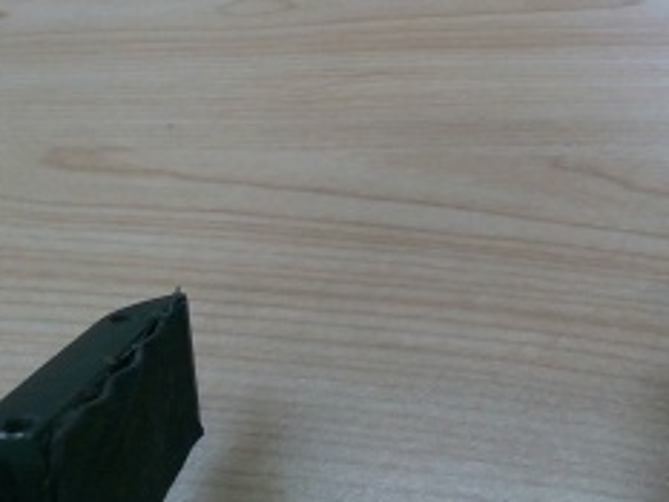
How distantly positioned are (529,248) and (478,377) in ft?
0.098

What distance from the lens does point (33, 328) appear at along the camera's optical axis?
0.130 m

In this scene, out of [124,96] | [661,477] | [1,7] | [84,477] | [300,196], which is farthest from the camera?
[1,7]

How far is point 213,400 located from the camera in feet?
0.376

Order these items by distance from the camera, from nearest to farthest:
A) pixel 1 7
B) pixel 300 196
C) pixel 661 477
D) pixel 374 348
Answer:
pixel 661 477
pixel 374 348
pixel 300 196
pixel 1 7

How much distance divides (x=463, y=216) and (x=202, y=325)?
0.057 meters

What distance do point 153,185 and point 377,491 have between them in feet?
0.280

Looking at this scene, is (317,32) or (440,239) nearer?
(440,239)

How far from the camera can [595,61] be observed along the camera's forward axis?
0.149m

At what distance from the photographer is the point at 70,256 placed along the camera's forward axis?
13.8cm

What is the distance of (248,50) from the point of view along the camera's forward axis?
0.169 metres

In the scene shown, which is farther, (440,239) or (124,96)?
(124,96)

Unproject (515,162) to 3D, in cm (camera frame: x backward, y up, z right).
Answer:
(-13.5, 2.0, 4.0)

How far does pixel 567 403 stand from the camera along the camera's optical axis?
104 millimetres

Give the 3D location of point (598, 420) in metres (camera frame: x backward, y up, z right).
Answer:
(-0.101, -0.029, 0.045)

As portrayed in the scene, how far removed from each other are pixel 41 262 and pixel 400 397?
8.2cm

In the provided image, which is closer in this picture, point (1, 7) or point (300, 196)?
point (300, 196)

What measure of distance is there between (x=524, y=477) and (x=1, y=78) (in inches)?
6.41

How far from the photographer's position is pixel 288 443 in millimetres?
108

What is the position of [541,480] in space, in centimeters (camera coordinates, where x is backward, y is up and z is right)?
(-9.7, -3.8, 3.4)

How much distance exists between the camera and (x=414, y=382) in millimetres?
110

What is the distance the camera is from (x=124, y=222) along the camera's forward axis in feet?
0.465

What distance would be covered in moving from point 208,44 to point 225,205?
5.6 centimetres
